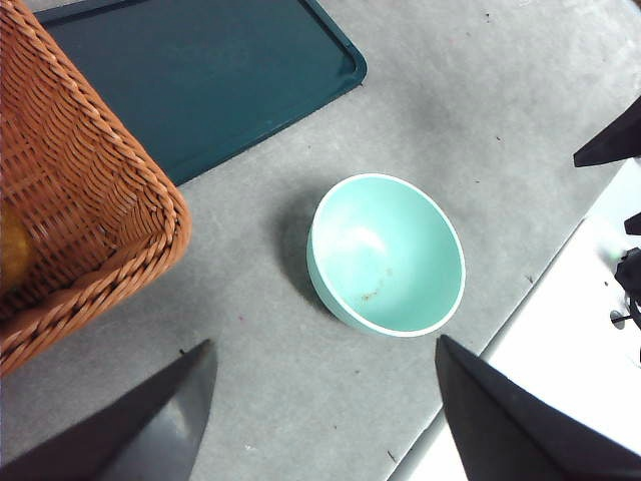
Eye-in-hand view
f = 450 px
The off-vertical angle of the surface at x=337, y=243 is 87°.
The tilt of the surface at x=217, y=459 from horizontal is 0°.
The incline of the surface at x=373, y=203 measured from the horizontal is 73°.
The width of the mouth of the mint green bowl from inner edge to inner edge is 11.2 centimeters.
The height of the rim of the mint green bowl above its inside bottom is 5.3 centimeters.
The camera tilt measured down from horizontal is 58°.
